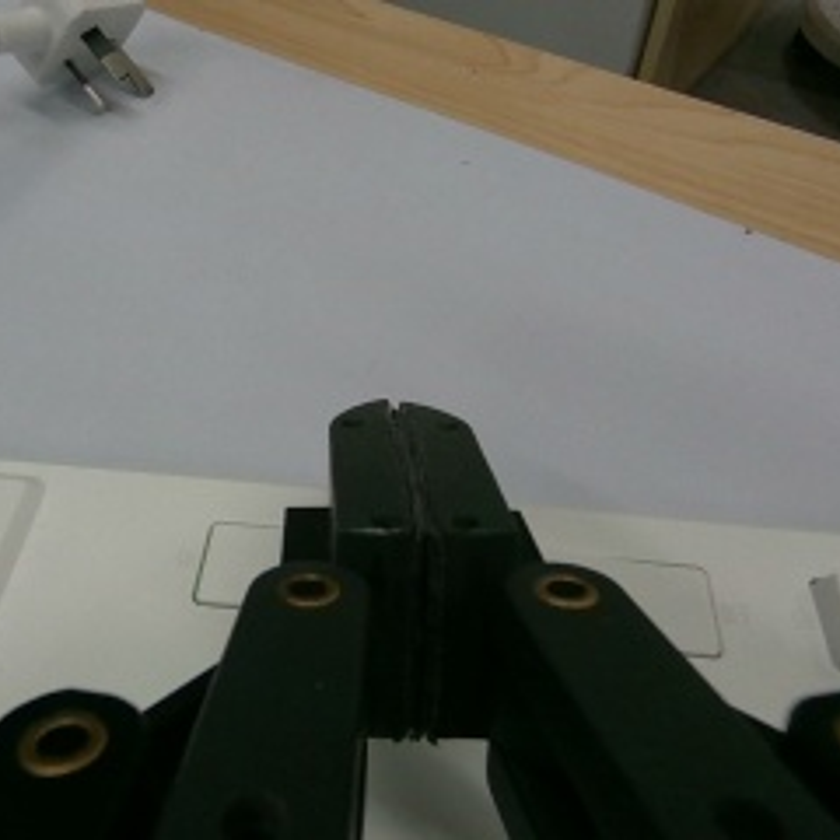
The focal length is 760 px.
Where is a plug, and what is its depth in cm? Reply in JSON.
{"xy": [68, 47], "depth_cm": 23.2}
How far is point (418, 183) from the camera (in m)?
0.214
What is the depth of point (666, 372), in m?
0.166
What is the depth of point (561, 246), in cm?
19.4
